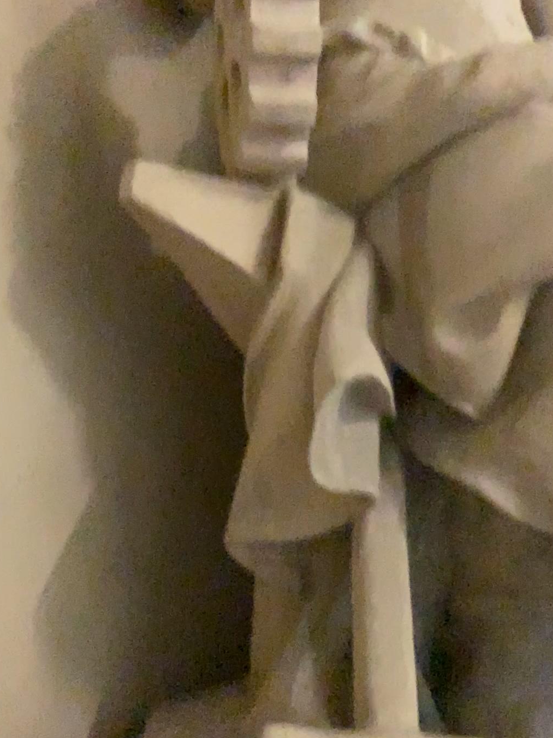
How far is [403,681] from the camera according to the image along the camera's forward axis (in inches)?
52.1

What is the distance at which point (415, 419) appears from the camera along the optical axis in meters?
1.60

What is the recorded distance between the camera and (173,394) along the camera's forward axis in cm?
218

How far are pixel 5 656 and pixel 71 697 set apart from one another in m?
0.23

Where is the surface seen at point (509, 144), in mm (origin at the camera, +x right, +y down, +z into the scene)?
(398, -382, 1507)

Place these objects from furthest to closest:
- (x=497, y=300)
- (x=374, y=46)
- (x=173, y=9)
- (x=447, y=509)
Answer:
(x=173, y=9), (x=374, y=46), (x=447, y=509), (x=497, y=300)

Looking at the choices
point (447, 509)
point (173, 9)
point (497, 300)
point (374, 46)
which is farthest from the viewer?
point (173, 9)

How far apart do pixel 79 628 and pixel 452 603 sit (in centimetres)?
79

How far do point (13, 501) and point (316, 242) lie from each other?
761 millimetres

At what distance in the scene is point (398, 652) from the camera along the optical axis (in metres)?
1.34

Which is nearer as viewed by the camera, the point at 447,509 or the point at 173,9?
the point at 447,509

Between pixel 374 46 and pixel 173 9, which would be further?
pixel 173 9

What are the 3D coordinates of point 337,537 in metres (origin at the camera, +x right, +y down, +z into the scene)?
(0.11, 0.31, 1.61)

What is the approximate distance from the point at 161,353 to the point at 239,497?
2.06 feet

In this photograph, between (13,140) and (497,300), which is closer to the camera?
(497,300)

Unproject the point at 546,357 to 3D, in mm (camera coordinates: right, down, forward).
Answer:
(435, -18, 1406)

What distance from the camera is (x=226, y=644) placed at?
224 centimetres

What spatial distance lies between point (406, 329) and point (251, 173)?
405mm

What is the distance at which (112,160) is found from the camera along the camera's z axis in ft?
6.70

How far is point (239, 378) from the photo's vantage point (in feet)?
7.54

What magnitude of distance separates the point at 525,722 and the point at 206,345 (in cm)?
119

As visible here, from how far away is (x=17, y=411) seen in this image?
1735 millimetres

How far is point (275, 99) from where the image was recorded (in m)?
1.49
